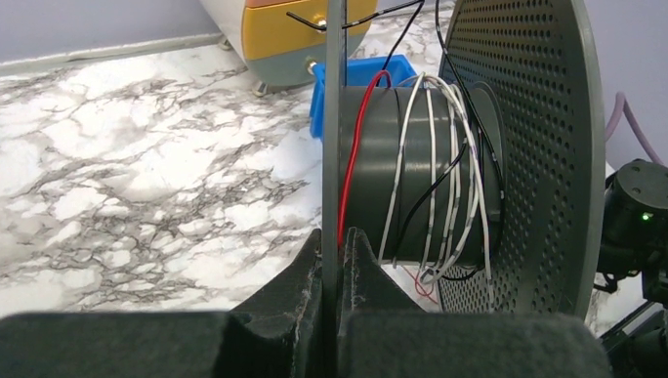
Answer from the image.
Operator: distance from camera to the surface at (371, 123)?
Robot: Maybe 15.9 cm.
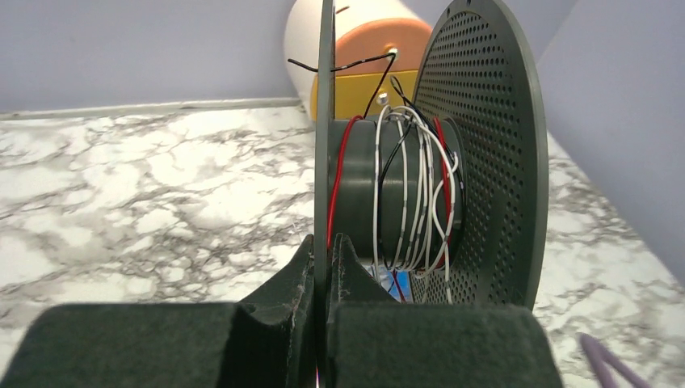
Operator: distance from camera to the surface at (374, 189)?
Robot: Maybe 15.0 cm.
